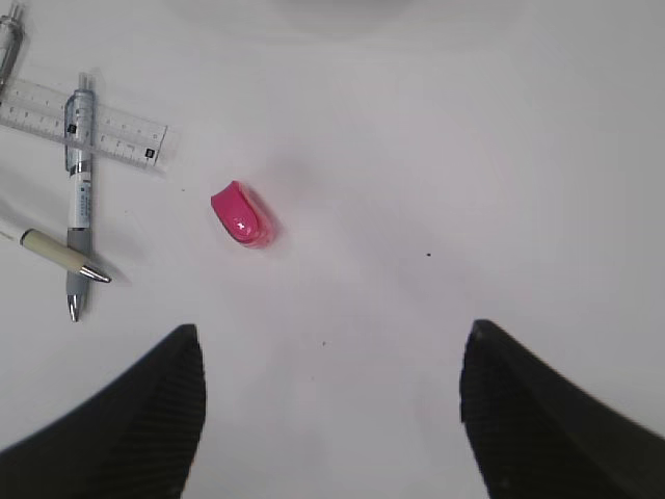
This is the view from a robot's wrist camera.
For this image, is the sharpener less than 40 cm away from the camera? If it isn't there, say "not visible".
Yes.
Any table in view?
Yes.
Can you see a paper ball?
No.
